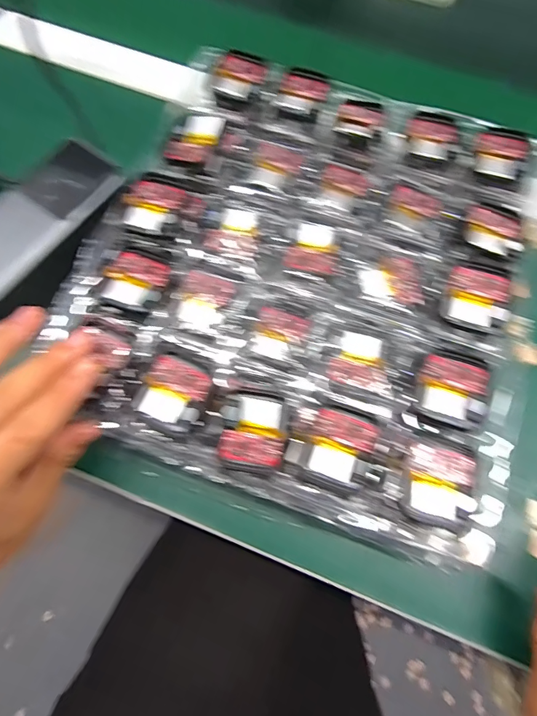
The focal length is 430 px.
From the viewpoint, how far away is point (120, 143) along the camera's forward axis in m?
0.35

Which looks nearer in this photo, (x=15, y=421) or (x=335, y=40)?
(x=15, y=421)

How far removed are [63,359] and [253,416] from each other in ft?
0.34

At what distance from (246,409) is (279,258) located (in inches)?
3.87

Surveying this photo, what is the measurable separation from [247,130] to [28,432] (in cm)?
23.5

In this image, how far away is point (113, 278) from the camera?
251mm

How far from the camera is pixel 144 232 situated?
26.1 cm

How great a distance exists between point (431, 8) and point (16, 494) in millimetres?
1157

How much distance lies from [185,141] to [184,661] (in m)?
0.37

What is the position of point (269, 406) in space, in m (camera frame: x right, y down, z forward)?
(0.001, 0.026, 0.235)

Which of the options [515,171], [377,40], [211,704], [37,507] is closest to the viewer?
[37,507]

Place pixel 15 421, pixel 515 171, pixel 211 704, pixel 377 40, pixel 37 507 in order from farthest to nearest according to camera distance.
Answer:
pixel 377 40 > pixel 211 704 > pixel 515 171 > pixel 37 507 > pixel 15 421

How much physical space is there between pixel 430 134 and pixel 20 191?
0.28 metres

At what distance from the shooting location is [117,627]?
1.219 feet

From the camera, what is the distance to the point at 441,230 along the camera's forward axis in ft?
0.90

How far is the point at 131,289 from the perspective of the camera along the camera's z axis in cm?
25.3

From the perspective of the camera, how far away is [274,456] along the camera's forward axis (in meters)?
0.23

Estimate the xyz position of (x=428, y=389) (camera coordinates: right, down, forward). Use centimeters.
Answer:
(8.8, 1.7, 23.5)

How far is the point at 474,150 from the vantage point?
281 mm

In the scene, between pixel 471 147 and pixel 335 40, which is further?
pixel 335 40

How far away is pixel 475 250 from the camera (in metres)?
0.26

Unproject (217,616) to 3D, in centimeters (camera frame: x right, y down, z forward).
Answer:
(-3.9, 19.8, 33.8)
